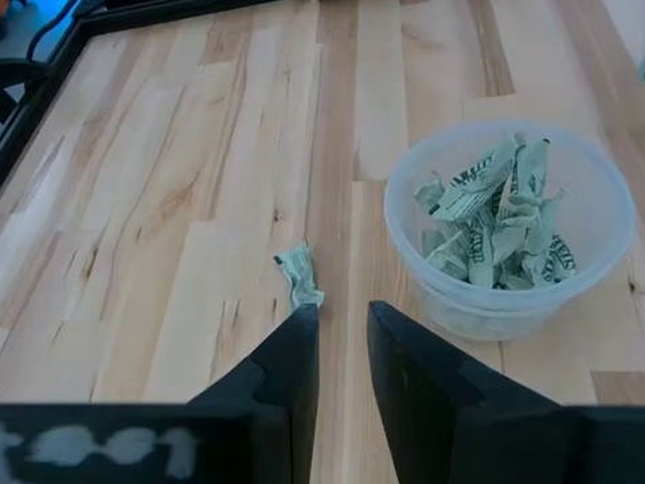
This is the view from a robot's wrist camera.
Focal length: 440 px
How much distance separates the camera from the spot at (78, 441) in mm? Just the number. 34
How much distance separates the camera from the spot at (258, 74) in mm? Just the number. 444
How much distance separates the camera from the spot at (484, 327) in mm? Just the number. 235
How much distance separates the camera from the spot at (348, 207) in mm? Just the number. 328
